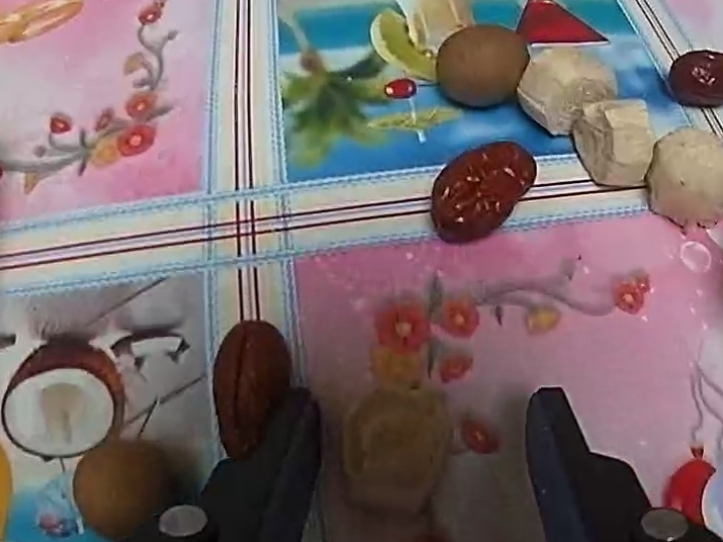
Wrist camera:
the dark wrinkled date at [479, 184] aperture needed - 1.9cm
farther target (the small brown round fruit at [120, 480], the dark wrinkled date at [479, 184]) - The dark wrinkled date
